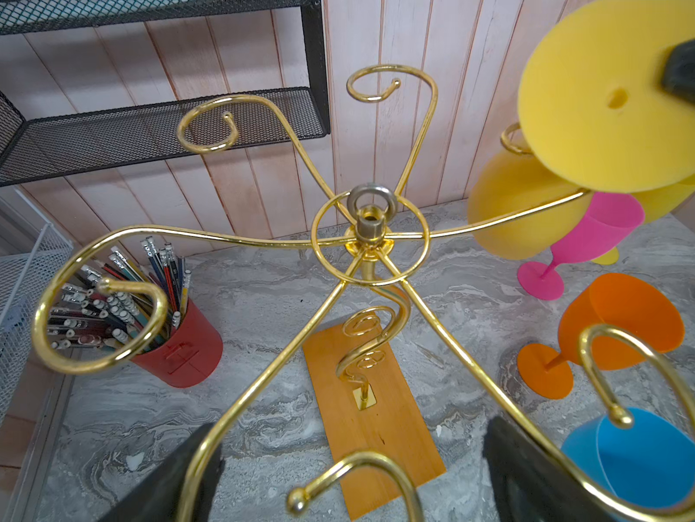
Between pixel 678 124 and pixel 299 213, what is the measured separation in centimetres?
51.6

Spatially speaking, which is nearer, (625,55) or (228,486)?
(625,55)

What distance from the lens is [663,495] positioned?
23.6cm

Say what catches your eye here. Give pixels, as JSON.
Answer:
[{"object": "wine glass rack", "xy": [370, 225]}]

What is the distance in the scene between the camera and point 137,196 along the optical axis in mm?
473

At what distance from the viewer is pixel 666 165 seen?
0.388ft

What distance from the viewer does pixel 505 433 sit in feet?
0.268

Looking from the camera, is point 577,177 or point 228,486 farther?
point 228,486

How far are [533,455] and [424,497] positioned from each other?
0.341 m

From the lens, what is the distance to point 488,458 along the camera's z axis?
0.090m

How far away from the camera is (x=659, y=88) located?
0.114m

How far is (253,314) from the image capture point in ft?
1.570

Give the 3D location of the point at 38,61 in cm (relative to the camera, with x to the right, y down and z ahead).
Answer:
(-34.4, -20.8, 33.7)

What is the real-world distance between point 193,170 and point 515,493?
20.53 inches

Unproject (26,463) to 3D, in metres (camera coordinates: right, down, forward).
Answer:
(-0.440, 0.260, 0.399)

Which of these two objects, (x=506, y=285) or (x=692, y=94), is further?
(x=506, y=285)

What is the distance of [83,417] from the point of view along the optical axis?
394 mm

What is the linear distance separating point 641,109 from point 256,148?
453 mm
